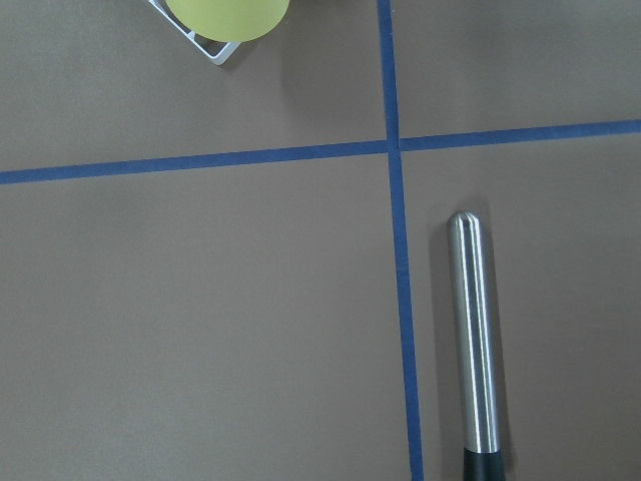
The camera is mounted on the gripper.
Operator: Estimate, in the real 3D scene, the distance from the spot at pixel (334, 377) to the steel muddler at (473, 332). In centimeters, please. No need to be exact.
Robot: 11 centimeters.
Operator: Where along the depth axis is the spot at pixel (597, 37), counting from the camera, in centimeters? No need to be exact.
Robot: 35 centimeters.
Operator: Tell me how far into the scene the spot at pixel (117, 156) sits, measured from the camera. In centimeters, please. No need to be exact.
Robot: 36 centimeters.
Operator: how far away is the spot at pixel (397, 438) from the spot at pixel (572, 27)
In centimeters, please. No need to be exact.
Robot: 34 centimeters.
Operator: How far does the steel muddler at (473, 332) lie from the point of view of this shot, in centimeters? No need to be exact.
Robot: 34 centimeters.
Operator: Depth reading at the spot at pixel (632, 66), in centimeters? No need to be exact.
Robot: 35 centimeters.
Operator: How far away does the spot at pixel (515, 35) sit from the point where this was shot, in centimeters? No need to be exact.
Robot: 35 centimeters.
